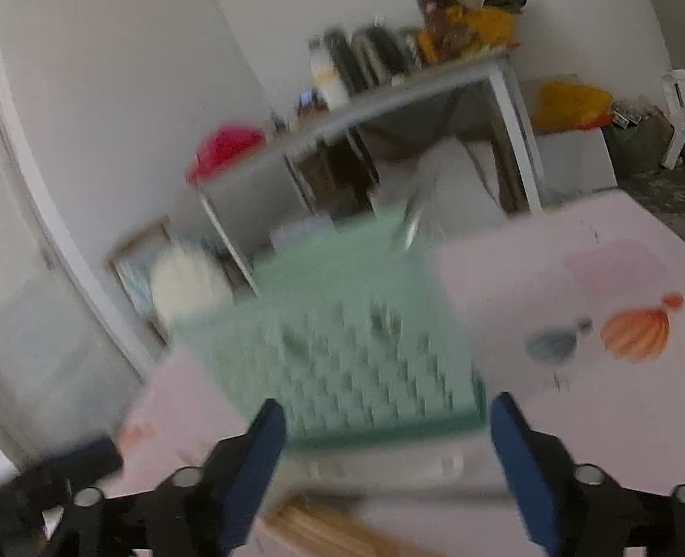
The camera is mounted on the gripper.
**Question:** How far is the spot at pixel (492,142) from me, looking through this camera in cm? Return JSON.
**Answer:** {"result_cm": 134.6}

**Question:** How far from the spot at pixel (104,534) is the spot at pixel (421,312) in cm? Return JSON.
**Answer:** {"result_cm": 16.4}

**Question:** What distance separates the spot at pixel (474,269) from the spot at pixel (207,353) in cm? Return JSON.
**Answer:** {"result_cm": 30.5}

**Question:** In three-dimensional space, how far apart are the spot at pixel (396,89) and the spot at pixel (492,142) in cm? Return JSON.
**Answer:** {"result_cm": 72.1}

